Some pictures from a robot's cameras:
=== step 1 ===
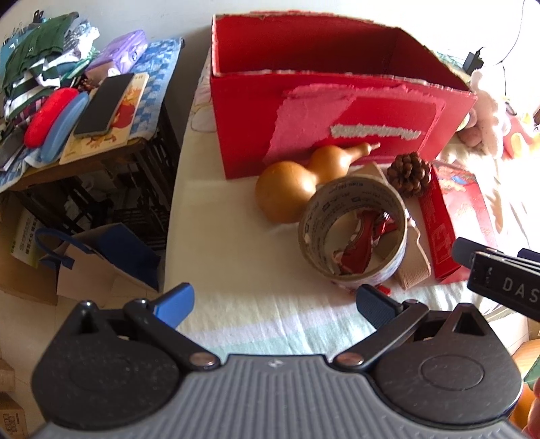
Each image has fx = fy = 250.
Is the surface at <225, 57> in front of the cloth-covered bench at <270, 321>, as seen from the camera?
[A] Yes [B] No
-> [B] No
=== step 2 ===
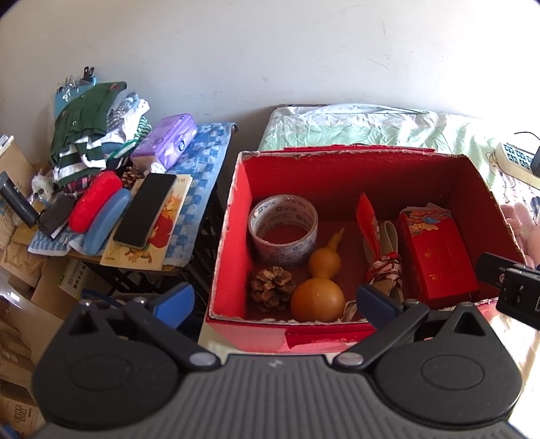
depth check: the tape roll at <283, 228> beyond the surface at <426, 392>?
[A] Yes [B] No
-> [A] Yes
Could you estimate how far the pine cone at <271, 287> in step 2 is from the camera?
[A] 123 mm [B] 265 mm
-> [B] 265 mm
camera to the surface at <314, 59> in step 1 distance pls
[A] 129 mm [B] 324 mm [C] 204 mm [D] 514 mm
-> [B] 324 mm
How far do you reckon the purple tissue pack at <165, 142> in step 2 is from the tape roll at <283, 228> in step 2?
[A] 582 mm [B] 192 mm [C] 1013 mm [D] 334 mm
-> [D] 334 mm
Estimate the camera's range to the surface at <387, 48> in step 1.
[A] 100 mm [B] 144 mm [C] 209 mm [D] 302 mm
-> [D] 302 mm
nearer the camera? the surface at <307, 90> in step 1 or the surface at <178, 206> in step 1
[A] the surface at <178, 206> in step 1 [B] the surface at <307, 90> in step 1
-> [B] the surface at <307, 90> in step 1
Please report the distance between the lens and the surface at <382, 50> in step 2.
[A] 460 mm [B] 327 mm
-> [A] 460 mm
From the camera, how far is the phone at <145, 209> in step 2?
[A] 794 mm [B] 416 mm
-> [B] 416 mm
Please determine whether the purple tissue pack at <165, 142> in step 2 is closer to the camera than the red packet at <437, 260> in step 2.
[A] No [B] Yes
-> [A] No
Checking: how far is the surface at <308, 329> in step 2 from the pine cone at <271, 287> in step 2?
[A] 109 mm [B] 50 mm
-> [A] 109 mm
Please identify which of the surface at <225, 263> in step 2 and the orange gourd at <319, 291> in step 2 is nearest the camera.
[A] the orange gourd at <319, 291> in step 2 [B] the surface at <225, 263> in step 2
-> [B] the surface at <225, 263> in step 2
